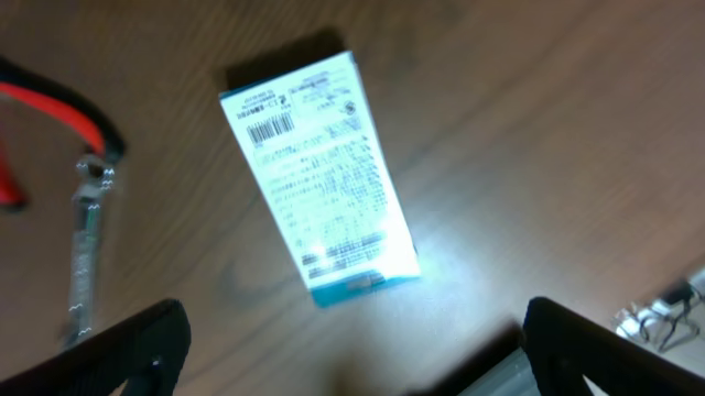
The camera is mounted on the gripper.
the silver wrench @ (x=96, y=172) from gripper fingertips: 20.7 cm
